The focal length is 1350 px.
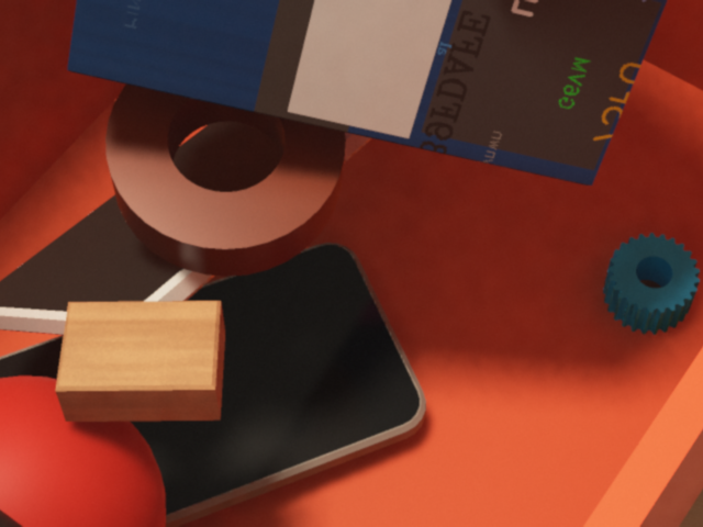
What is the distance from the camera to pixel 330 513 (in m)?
0.427

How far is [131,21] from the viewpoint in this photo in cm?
33.2

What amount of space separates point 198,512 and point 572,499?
0.385ft

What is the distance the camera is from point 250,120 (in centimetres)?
38.8

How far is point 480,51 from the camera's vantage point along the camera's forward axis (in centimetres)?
33.5

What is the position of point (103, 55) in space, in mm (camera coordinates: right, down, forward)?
(-62, -52, 337)

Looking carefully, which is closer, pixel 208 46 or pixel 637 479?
pixel 637 479

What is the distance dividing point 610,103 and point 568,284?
0.128 metres

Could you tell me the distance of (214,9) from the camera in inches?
12.98

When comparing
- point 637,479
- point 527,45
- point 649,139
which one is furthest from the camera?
point 649,139

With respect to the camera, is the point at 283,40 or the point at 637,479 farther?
the point at 283,40

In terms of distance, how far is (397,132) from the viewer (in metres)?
0.349

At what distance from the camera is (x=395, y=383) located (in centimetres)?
43.3

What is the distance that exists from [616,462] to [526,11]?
166mm

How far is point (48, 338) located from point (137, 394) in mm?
136

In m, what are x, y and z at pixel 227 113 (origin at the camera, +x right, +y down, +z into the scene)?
(-0.035, -0.043, 0.387)

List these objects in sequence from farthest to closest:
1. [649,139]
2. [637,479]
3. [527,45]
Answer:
[649,139]
[527,45]
[637,479]

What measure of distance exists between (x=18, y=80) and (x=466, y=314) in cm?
17.0

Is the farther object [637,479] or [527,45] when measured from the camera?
[527,45]

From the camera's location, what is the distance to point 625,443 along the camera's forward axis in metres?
0.433

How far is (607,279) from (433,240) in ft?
0.205

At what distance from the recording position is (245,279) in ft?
1.500

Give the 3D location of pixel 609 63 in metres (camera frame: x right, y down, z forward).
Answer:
(0.064, -0.050, 0.336)
